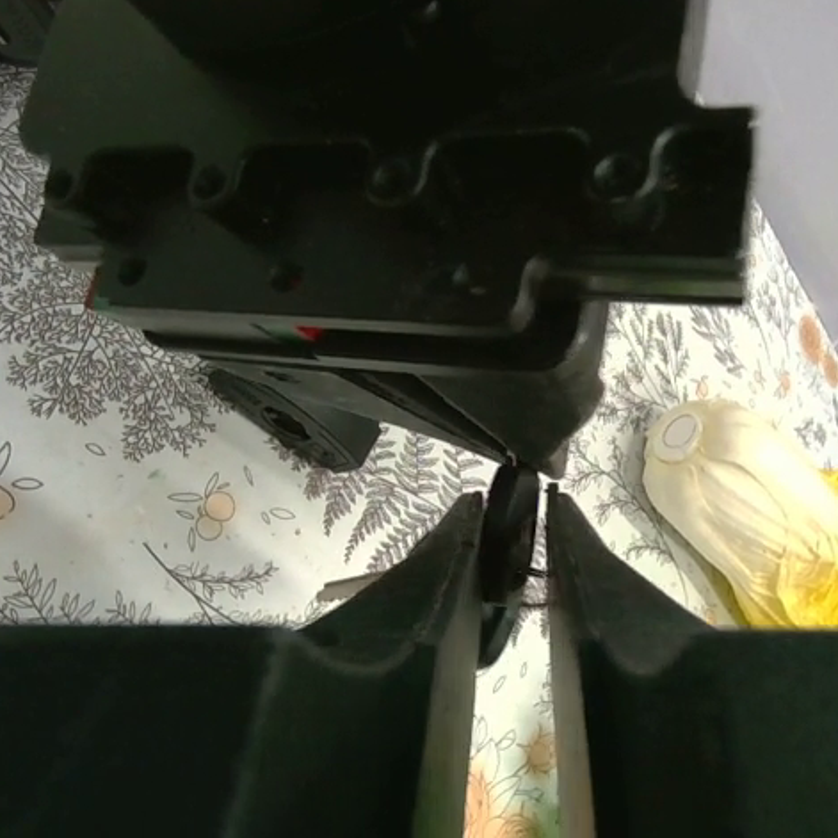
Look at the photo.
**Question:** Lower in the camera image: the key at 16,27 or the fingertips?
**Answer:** the fingertips

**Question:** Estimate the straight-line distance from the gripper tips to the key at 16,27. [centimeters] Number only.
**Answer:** 19.6

